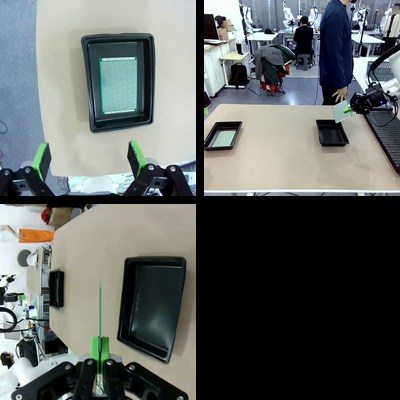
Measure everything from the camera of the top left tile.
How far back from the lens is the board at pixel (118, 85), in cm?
Approx. 30.0 centimeters
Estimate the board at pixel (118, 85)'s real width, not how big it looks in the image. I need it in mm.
Approx. 79 millimeters
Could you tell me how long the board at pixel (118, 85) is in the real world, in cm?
Approx. 11.9 centimeters
